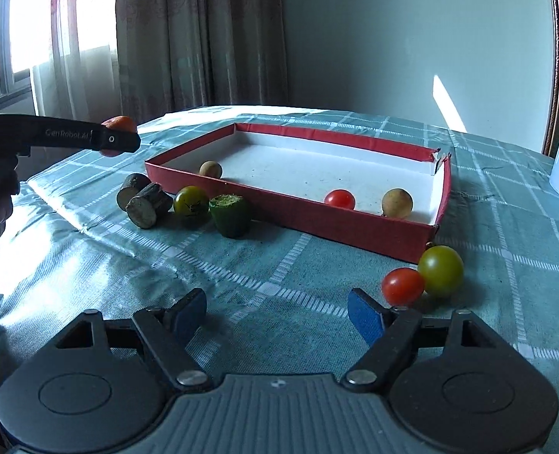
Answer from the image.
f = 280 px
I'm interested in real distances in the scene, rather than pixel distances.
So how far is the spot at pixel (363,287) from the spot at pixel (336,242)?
5.2 cm.

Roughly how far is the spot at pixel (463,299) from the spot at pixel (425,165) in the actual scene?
21.4 cm.

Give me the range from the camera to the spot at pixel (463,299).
16.4 cm.

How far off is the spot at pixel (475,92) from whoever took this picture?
79.5 cm.

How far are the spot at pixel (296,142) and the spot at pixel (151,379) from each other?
38.9 cm.

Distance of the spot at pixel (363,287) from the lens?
18.5 cm.

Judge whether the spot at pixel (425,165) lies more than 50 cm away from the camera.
No.

